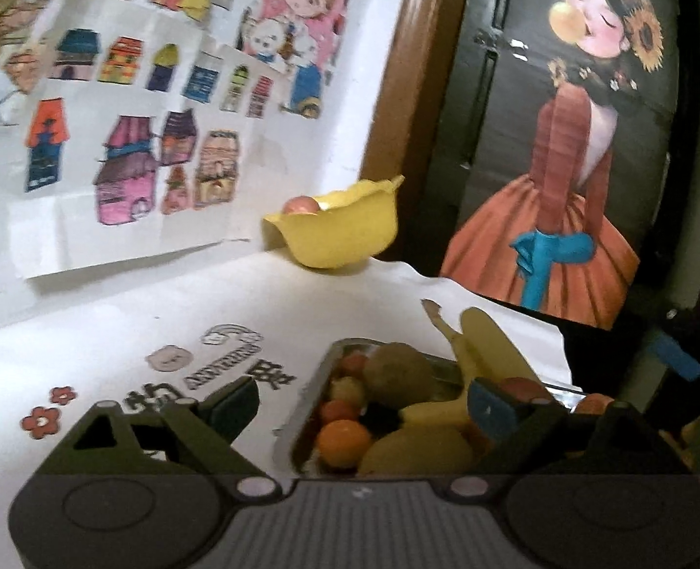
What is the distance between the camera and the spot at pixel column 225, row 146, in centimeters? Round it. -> 43 cm
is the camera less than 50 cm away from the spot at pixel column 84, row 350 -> Yep
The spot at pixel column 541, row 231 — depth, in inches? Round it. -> 33 in
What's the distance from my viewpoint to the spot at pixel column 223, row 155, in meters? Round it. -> 0.43 m
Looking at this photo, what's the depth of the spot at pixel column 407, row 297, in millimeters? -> 531 mm
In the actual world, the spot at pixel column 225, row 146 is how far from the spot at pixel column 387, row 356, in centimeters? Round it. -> 34 cm
